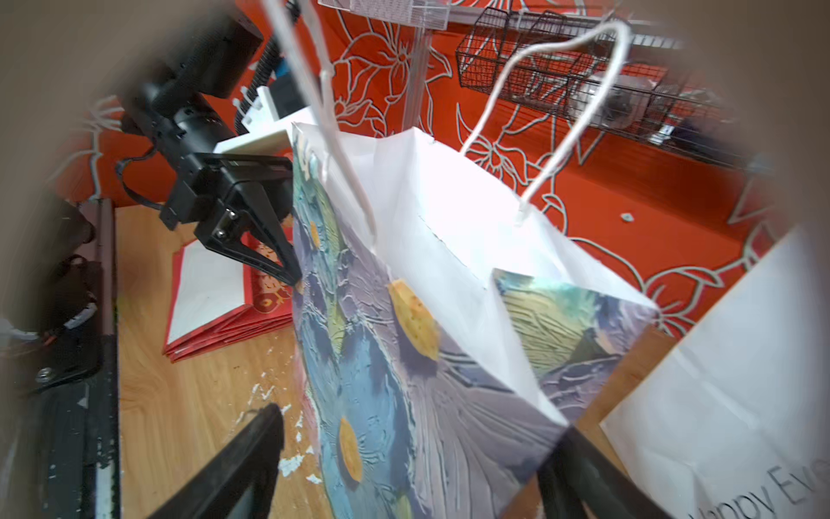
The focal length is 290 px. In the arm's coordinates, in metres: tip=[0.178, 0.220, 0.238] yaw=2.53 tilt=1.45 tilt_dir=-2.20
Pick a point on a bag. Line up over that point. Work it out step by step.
Bag: at (716, 433)
Going straight down, the gripper lands: below the image
Error right in the image ≈ 0.293 m
Error up in the image ≈ 0.082 m
Image right, in the arm's axes = (cos(yaw), sin(yaw)) = (cos(2.53), sin(2.53)) = (-0.819, 0.574)
Image up, in the arm's axes = (-sin(yaw), cos(yaw)) = (-0.574, -0.819)
Move = error right × image right + error up × image up = 0.293 × (-0.819, 0.574) + 0.082 × (-0.574, -0.819) = (-0.287, 0.101) m
Goal = tip + move = (0.178, 0.220) + (-0.287, 0.101) = (-0.109, 0.321) m
Length of the move = √((-0.287)² + 0.101²) = 0.304 m
Already lined up (within 0.02 m)? 0.304 ≥ 0.02, so no
